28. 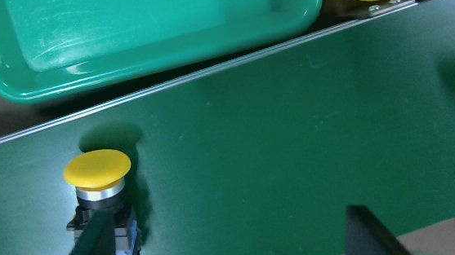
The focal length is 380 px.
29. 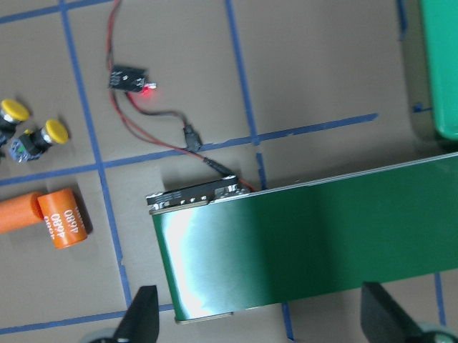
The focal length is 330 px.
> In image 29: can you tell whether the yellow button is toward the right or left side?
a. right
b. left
b. left
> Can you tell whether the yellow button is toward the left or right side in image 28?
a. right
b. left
b. left
